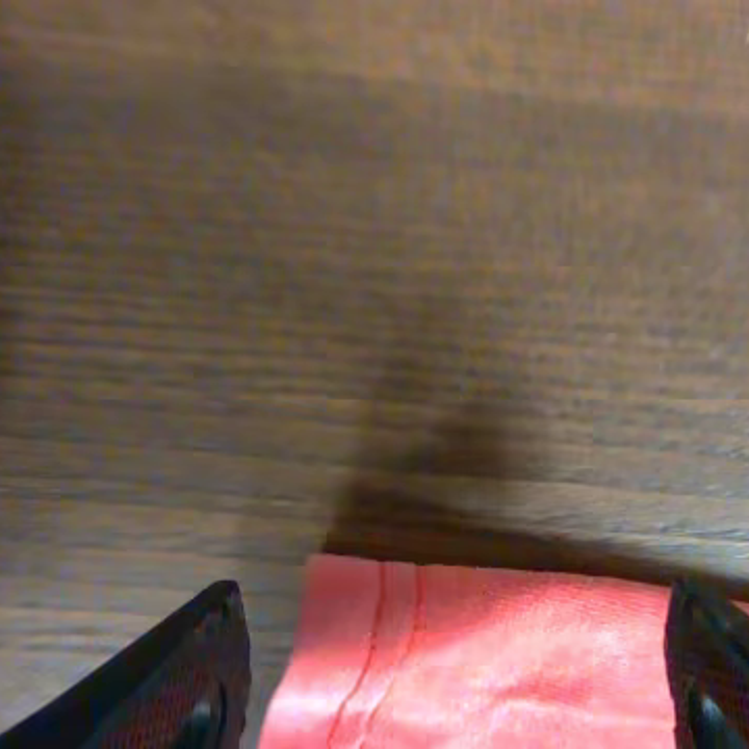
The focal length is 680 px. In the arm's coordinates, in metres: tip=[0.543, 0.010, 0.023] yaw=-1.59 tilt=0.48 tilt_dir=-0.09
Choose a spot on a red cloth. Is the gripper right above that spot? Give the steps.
Red cloth: pixel (456, 656)
Where the gripper would land: (451, 573)
Gap right in the picture: about 0.001 m
Gap up in the picture: about -0.014 m
Picture right, in the arm's axes = (cos(yaw), sin(yaw)) = (cos(-1.59), sin(-1.59)) = (-0.019, -1.000)
Picture up, in the arm's axes = (-sin(yaw), cos(yaw)) = (1.000, -0.019)
Move = gap right * picture right + gap up * picture up = 0.001 * (-0.019, -1.000) + (-0.014) * (1.000, -0.019) = (-0.014, -0.001) m
Target = tip + move = (0.543, 0.010) + (-0.014, -0.001) = (0.529, 0.009) m
Distance to move = sqrt((-0.014)^2 + (-0.001)^2) = 0.014 m
Lined up (within 0.02 m)? 0.014 < 0.02, so yes
